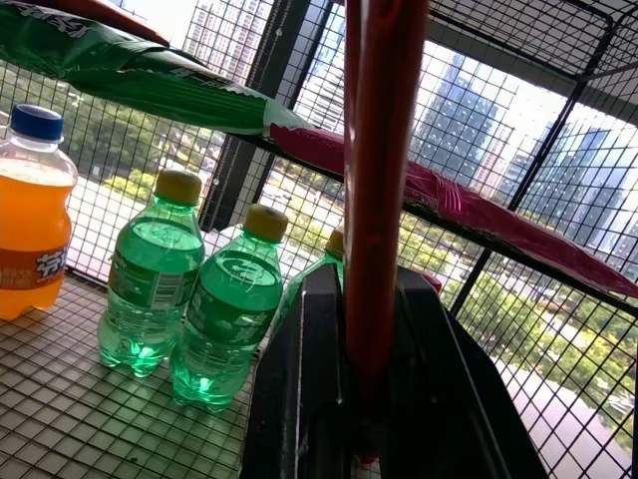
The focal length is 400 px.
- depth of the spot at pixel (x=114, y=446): 24.7 centimeters
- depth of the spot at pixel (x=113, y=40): 13.5 centimeters
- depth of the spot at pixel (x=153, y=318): 28.5 centimeters
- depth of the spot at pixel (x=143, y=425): 27.0 centimeters
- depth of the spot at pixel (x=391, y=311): 6.1 centimeters
